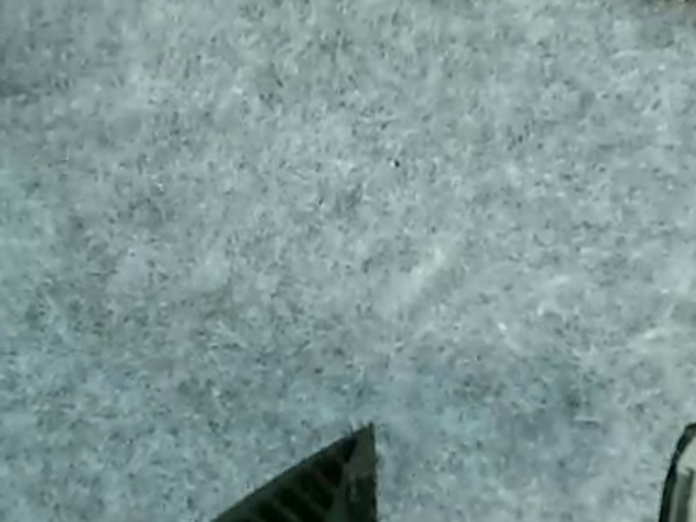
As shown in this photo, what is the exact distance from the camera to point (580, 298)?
13.8 cm

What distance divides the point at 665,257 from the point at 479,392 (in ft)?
0.12

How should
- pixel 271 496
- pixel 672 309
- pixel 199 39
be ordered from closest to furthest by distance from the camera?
pixel 271 496 < pixel 672 309 < pixel 199 39

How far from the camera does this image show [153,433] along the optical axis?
0.505 ft

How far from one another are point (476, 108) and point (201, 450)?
3.05 inches

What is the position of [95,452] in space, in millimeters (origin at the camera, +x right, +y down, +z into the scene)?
(-46, 35, 156)

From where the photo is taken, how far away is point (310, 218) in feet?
0.49

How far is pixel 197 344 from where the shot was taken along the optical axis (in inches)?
6.04

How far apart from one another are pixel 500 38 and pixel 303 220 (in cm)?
4.6

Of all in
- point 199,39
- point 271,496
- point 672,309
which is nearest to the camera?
point 271,496

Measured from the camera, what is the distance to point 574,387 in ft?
0.45

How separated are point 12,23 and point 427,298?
0.10m

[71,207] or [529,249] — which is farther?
[71,207]

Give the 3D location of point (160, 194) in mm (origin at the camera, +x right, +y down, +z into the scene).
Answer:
(-34, -12, 159)

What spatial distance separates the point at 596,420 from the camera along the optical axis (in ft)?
0.44

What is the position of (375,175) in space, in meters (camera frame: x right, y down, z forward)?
(0.005, -0.015, 0.149)

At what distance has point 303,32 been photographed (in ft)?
0.51

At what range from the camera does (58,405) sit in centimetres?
15.9

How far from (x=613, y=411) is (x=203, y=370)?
0.07 metres

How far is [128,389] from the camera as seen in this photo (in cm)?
15.6

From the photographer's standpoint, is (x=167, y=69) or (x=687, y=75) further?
(x=167, y=69)

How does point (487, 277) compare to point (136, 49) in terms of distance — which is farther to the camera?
point (136, 49)

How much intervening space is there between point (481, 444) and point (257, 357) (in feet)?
0.14
